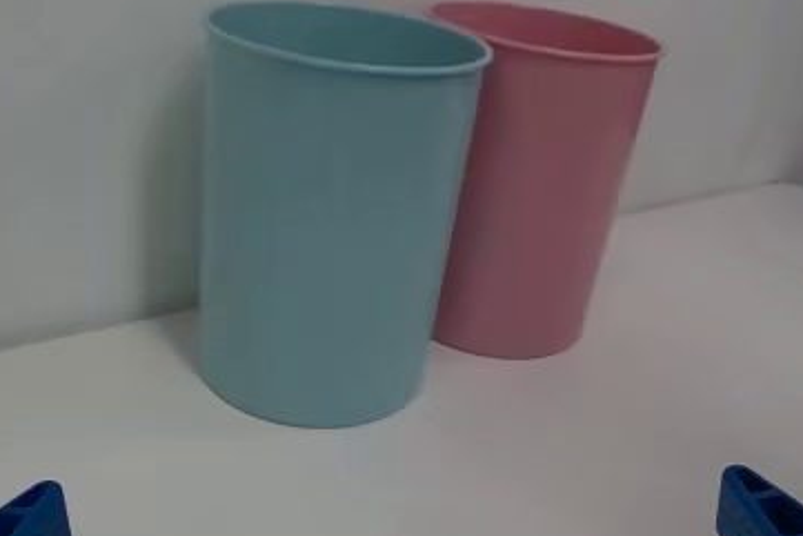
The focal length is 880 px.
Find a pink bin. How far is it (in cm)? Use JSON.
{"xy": [550, 185], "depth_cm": 56.0}
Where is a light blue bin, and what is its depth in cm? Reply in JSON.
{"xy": [328, 216], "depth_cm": 45.4}
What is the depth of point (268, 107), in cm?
43.5
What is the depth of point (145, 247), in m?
0.579
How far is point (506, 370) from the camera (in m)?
0.598
